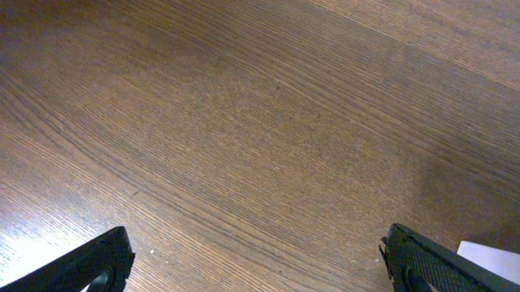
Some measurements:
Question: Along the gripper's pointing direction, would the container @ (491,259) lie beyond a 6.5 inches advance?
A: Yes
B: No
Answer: B

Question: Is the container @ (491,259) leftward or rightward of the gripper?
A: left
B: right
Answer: B

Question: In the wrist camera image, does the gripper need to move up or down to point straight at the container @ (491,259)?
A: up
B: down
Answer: B

